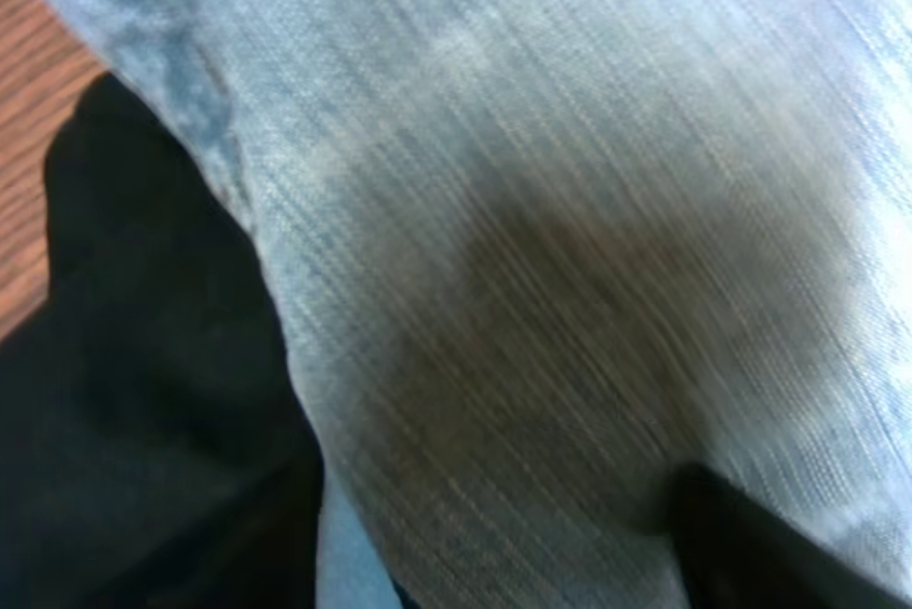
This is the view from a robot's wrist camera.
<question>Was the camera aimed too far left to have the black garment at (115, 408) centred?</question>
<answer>no</answer>
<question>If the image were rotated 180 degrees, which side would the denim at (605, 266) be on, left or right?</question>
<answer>left</answer>
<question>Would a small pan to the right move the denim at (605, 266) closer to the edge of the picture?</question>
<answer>no</answer>
